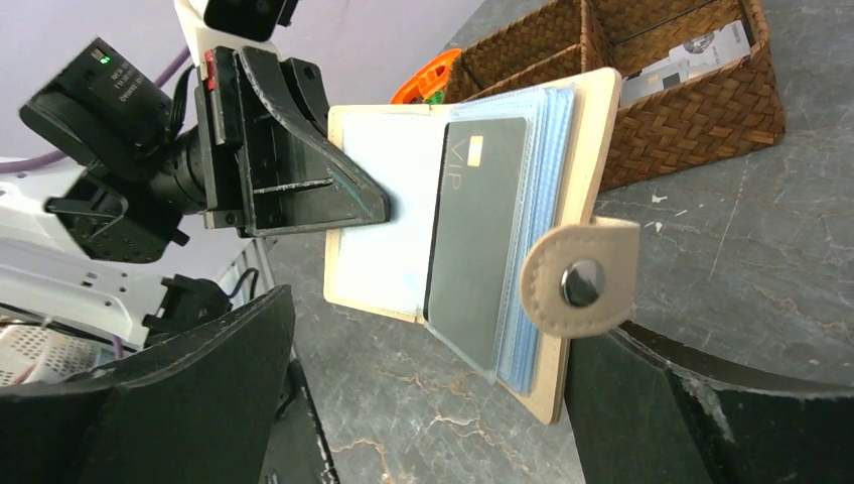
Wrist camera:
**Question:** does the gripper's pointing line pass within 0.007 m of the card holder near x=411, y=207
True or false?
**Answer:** false

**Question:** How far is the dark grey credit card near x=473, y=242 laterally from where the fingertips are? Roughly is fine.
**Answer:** 0.02 m to the right

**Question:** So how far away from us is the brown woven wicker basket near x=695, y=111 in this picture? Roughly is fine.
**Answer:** approx. 0.28 m

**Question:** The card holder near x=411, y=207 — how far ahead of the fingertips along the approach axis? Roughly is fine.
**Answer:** approx. 0.06 m

